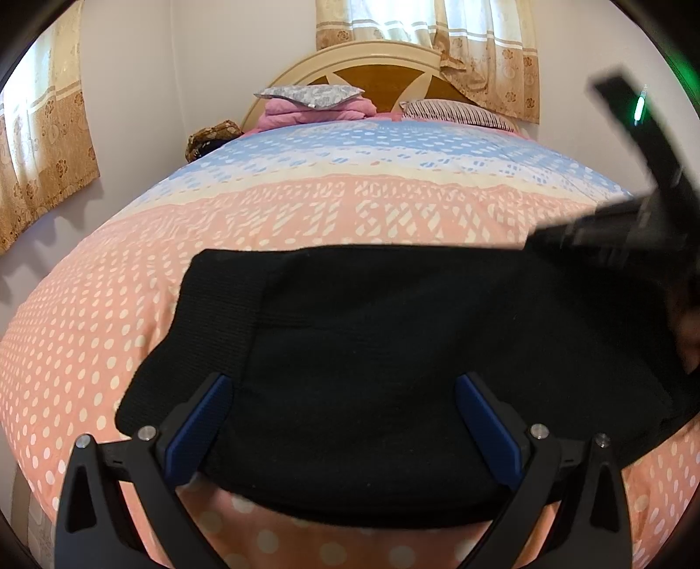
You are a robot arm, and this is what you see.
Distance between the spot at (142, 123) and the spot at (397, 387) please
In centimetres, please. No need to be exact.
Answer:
192 cm
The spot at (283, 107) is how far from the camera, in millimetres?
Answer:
1020 mm
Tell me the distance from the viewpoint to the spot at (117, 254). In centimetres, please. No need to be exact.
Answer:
25 cm
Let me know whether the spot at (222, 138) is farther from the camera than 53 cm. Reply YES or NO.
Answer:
YES
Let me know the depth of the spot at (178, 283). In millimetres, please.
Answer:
184 mm
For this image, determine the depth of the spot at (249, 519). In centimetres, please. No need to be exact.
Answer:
7 cm
